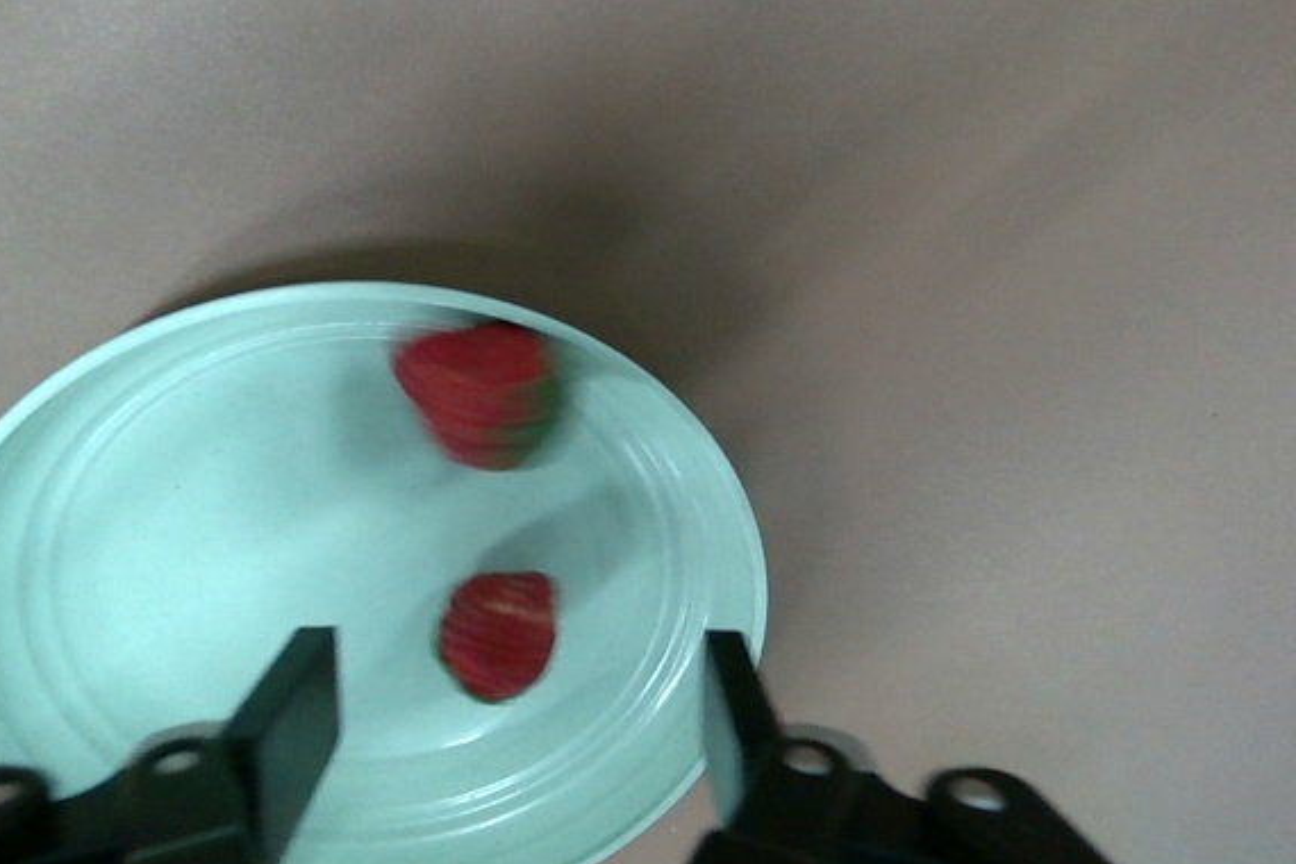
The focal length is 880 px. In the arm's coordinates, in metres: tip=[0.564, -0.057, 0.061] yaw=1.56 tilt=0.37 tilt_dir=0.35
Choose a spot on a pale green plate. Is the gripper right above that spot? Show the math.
Pale green plate: at (92, 530)
Spot straight below the gripper: (498, 479)
Error right in the picture ≈ -0.097 m
Error up in the picture ≈ -0.001 m
Picture right, in the arm's axes = (cos(yaw), sin(yaw)) = (cos(1.56), sin(1.56)) = (0.011, 1.000)
Picture up, in the arm's axes = (-sin(yaw), cos(yaw)) = (-1.000, 0.011)
Move = error right × picture right + error up × picture up = -0.097 × (0.011, 1.000) + (-0.001) × (-1.000, 0.011) = (0.000, -0.097) m
Target = tip + move = (0.564, -0.057) + (0.000, -0.097) = (0.564, -0.154) m
Length of the move = √(0.000² + (-0.097)²) = 0.097 m
Lined up (within 0.02 m)? 0.097 ≥ 0.02, so no
